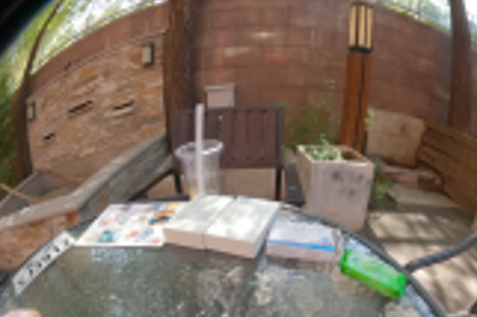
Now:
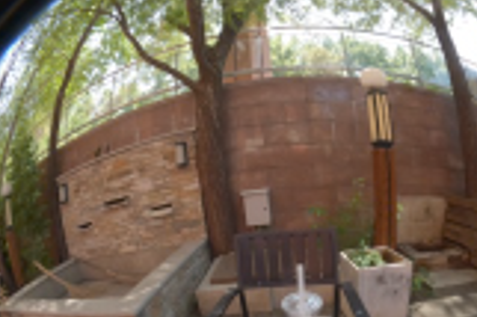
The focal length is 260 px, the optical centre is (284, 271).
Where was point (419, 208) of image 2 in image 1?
[394, 124]
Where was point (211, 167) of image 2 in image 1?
[176, 64]
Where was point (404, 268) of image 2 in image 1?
[364, 168]
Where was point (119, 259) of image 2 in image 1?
[79, 163]
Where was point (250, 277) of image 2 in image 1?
hidden
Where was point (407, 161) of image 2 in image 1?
[389, 78]
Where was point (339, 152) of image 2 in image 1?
[316, 57]
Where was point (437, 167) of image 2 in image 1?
[420, 91]
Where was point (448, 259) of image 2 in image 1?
[419, 179]
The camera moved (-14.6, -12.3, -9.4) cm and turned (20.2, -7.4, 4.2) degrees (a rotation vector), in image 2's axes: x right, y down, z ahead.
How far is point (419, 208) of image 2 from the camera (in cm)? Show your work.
Match in image 1: (394, 124)
Lens distortion: too large to triangulate
Depth ≈ 313.5 cm
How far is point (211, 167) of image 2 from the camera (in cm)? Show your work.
Match in image 1: (176, 64)
Lens distortion: too large to triangulate
Depth ≈ 276.3 cm
